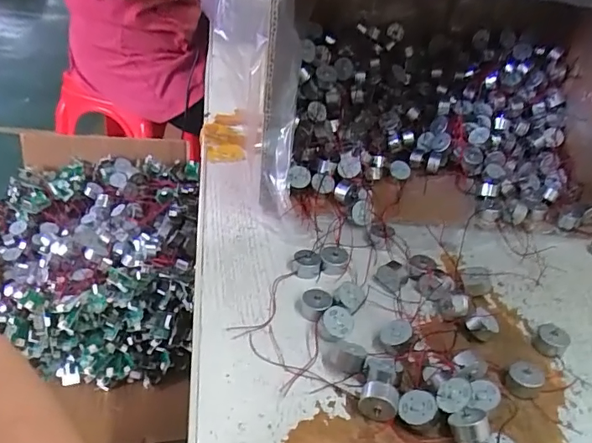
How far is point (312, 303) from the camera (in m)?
0.377
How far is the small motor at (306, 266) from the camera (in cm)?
42.1
